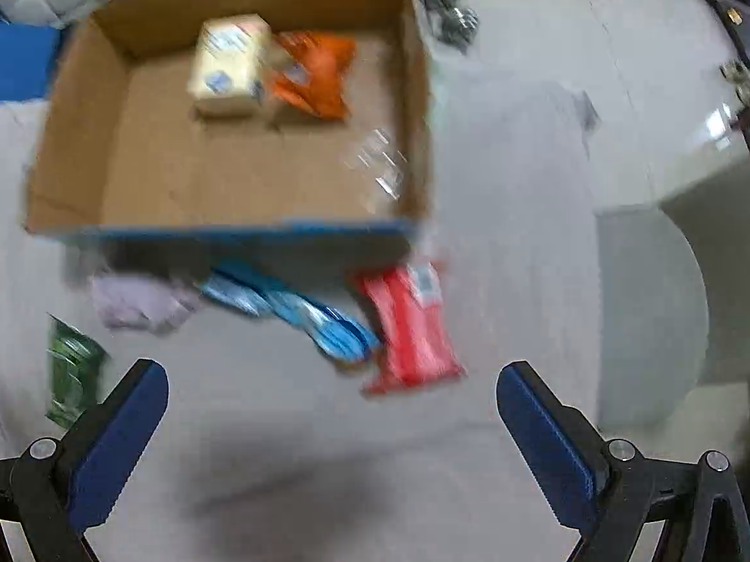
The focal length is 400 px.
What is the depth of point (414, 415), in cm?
29.4
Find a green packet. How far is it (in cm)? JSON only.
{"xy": [73, 370], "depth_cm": 30.2}
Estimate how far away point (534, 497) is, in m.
0.264
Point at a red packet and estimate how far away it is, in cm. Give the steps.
Position in the image: (409, 328)
Opposite edges: (389, 269), (416, 387)
Span in the image = √((416 − 389)² + (387 − 269)²) = 121 px
Physical span ≈ 9.4 cm
Distance = focal length × physical span / span in the image = 400 × 9.4 / 121 = 31.1 cm
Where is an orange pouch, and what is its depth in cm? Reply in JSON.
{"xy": [315, 77], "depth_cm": 30.2}
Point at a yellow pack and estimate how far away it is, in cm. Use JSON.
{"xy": [231, 67], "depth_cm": 32.3}
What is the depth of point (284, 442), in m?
0.299
